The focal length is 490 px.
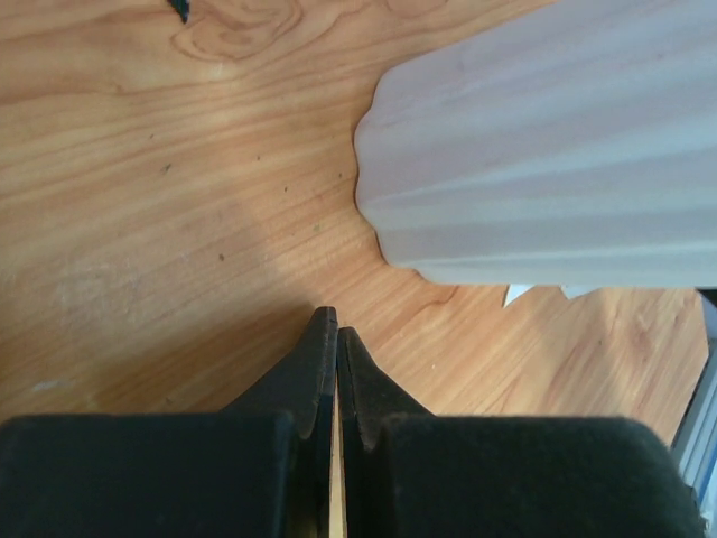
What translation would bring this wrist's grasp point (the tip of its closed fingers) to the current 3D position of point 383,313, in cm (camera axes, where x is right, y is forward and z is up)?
(1.5, 2.2, 0.4)

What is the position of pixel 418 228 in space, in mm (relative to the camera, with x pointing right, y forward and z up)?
(18, 151, 13)

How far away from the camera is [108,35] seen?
0.109 meters

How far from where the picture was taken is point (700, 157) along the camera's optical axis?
9.5cm

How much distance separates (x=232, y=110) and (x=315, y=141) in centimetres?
2.9

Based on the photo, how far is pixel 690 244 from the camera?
0.105 m

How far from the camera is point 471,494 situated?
0.100 feet

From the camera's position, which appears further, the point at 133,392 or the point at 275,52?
the point at 275,52

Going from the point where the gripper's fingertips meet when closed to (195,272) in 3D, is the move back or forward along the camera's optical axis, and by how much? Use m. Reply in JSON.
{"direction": "back", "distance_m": 0.026}

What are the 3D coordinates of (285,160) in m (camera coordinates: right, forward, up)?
(-0.022, 0.142, 0.032)

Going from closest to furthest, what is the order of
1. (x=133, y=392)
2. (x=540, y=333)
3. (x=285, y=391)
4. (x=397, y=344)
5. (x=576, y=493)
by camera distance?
(x=576, y=493) → (x=285, y=391) → (x=133, y=392) → (x=397, y=344) → (x=540, y=333)

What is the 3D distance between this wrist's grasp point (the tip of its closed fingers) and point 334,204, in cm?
4.1

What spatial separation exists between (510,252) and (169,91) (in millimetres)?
99

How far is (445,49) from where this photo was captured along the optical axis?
14.9 cm

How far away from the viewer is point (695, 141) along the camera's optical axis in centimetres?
9.5

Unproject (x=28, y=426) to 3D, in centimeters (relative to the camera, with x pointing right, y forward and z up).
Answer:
(-2.3, 3.2, -1.1)

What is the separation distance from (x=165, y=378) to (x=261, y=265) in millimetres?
40

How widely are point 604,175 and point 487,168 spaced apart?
28mm

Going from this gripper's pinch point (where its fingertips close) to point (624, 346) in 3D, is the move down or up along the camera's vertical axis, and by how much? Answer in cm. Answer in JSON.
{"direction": "down", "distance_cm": 3.3}

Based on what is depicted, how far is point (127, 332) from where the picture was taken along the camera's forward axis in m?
0.111

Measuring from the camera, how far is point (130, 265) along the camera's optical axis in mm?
112

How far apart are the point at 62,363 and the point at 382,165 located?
0.102 meters

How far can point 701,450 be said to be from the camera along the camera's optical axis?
1.538 ft

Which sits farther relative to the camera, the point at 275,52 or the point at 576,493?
the point at 275,52

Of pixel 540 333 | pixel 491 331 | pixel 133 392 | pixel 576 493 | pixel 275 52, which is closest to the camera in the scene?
pixel 576 493

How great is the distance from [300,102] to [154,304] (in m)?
0.074

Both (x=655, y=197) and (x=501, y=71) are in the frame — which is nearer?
(x=655, y=197)
